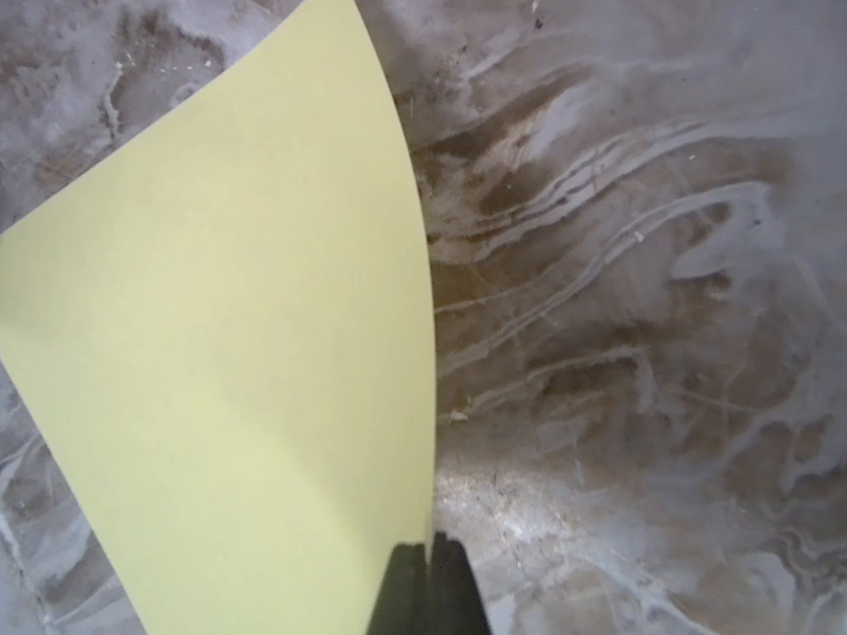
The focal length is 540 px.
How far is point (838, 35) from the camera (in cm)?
13.3
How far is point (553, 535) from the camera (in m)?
0.148
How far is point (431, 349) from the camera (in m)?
0.146
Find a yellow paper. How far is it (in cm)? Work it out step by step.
Location: (202, 303)
Opposite edges: (59, 465), (428, 272)
Size in the image = √((428 − 59)² + (465 − 272)²) = 416 px
Real size ≈ 12.5 cm
Distance = focal length × real size ÷ size in the image = 540 × 12.5 ÷ 416 = 16.2 cm
